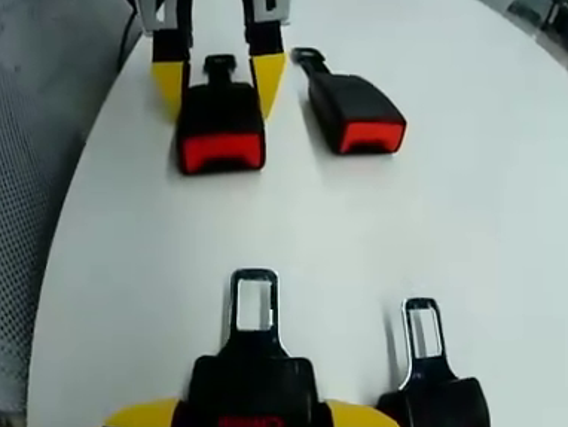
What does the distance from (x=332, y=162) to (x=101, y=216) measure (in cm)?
15.3

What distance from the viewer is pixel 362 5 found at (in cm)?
46.1

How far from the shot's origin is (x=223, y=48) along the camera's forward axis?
301 millimetres

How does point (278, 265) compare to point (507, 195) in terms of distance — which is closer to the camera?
point (278, 265)

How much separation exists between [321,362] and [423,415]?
0.056m

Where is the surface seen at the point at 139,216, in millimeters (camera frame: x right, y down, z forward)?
(-85, 0, 172)

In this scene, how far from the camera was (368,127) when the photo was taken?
193 mm

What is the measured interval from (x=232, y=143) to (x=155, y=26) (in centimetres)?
10.0

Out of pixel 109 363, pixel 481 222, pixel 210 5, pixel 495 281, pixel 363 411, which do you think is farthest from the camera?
pixel 210 5

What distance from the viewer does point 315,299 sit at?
6.14 inches

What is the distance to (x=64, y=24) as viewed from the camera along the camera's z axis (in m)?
0.233

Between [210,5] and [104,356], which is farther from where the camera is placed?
[210,5]

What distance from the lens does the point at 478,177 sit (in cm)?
22.9

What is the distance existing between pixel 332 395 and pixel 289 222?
0.315ft

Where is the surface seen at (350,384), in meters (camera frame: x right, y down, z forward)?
(0.034, 0.080, 0.133)

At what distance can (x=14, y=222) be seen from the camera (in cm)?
15.8

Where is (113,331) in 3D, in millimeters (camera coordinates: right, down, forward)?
(-84, 58, 133)

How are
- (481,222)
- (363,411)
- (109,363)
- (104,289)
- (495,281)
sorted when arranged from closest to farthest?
(363,411)
(109,363)
(104,289)
(495,281)
(481,222)

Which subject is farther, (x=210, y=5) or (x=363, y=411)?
(x=210, y=5)

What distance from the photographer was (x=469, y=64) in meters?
0.380

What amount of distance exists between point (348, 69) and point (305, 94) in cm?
7.7

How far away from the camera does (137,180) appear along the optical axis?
0.616ft

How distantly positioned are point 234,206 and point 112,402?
0.126m
